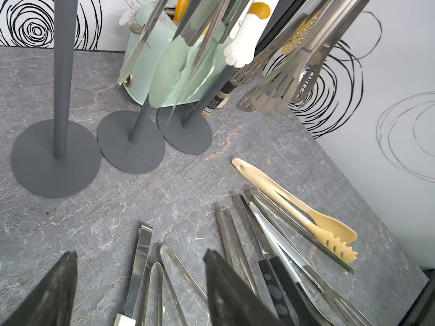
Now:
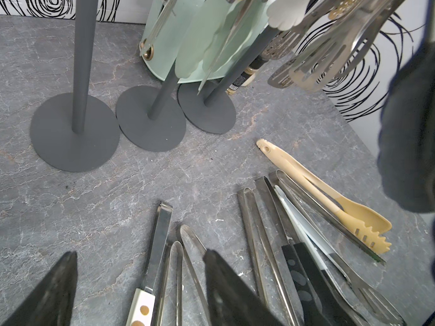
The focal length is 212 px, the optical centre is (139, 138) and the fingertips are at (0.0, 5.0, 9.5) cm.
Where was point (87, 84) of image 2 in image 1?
[67, 111]
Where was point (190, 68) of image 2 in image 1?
[160, 98]
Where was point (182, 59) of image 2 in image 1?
[154, 90]
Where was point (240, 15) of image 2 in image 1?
[201, 55]
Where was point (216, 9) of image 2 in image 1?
[179, 50]
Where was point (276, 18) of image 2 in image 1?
[231, 58]
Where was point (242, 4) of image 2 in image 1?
[201, 46]
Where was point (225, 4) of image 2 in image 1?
[185, 47]
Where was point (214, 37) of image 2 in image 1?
[179, 73]
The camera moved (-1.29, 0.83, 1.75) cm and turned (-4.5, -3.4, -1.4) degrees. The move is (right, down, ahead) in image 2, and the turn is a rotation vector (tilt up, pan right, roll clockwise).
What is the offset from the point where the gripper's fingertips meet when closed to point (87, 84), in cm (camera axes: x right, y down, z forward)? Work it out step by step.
In image 1: (67, 111)
Lens distortion: small, but non-square pixels can throw off triangulation
Estimated depth ≈ 25.7 cm
Right of the camera ≈ -6.3 cm
Down from the camera ≈ -6.1 cm
From the fingertips = (right, down, depth) - fingertips = (-6.3, -6.1, 25.7) - (0.0, 5.0, 9.5) = (-6.3, -11.1, 16.2) cm
Between the fingers? no
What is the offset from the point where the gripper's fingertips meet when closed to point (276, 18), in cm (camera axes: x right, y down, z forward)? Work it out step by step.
In image 1: (231, 58)
Lens distortion: small
With the camera's turn undone = (231, 58) rotated by (4.5, 3.4, 1.4) degrees = (252, 38)
Parallax in x = 252 - 276 = -24 px
Pixels from centre = 252 - 139 = 113 px
Depth = (focal length * move right - pixels from centre * move ahead) / parallax = (212 * (-1.29) - 113 * 1.75) / (-24) = (-273.48 - 197.75) / (-24) = -471.23 / (-24) = 19.6 cm
Right of the camera ≈ 12.7 cm
Down from the camera ≈ -10.5 cm
From the fingertips = (right, down, depth) - fingertips = (12.7, -10.5, 19.6) - (0.0, 5.0, 9.5) = (12.7, -15.5, 10.1) cm
Between the fingers? no
